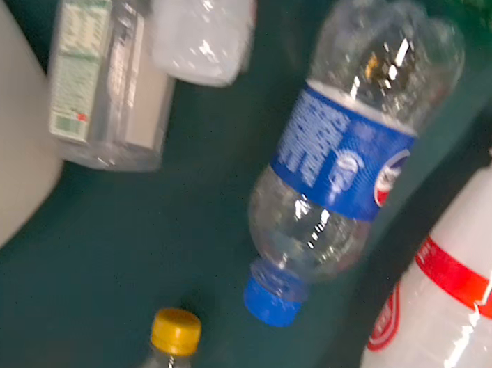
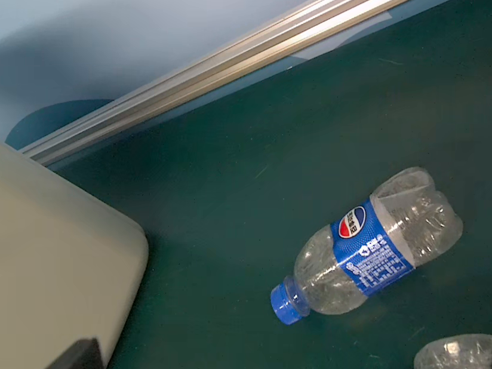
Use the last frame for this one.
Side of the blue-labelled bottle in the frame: right.
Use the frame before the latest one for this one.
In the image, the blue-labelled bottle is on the right.
